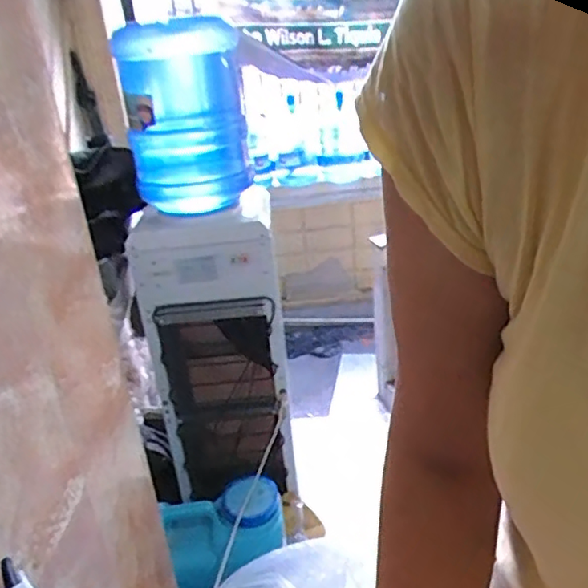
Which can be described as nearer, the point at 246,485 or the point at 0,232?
the point at 0,232

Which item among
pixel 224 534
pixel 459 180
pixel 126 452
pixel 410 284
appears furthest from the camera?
pixel 224 534

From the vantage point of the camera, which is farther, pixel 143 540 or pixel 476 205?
pixel 143 540

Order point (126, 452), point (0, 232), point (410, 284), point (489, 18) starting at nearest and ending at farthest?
point (489, 18) < point (410, 284) < point (0, 232) < point (126, 452)

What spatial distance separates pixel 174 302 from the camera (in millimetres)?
1292

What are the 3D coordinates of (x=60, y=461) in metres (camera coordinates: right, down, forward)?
(-0.283, 0.203, 0.720)

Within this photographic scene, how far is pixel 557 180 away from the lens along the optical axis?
0.222 metres

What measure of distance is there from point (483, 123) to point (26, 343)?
57.5 centimetres

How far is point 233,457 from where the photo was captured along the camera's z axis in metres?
1.659

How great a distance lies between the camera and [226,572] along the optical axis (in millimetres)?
1126

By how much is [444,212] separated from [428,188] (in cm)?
1.3

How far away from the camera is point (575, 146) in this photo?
0.703 feet

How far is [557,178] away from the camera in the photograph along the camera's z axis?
0.222 metres

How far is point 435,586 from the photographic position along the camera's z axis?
35.6cm

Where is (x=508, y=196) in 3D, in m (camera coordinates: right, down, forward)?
(0.085, -0.039, 0.237)

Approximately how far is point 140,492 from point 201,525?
337 mm

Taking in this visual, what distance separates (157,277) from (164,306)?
0.228 feet

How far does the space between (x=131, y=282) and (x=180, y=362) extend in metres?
0.235

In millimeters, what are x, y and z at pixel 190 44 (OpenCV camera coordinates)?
(-187, -451, 1075)

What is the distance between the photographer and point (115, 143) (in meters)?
1.553

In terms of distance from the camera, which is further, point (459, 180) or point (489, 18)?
point (459, 180)

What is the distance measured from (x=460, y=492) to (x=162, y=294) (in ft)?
3.313

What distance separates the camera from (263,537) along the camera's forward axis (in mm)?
1194
